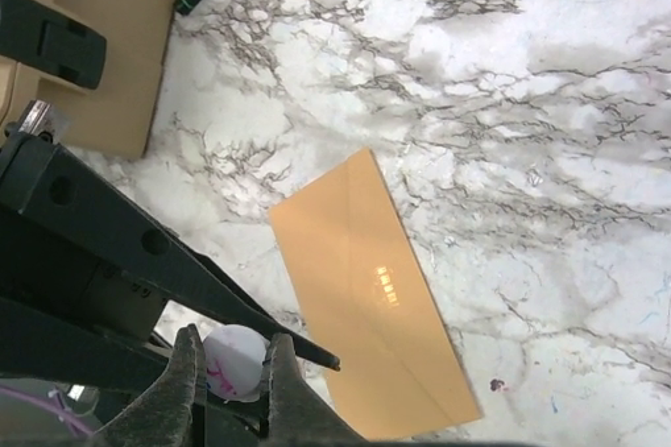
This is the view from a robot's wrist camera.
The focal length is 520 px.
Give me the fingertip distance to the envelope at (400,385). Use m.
The envelope at (400,385) is 0.270 metres away.

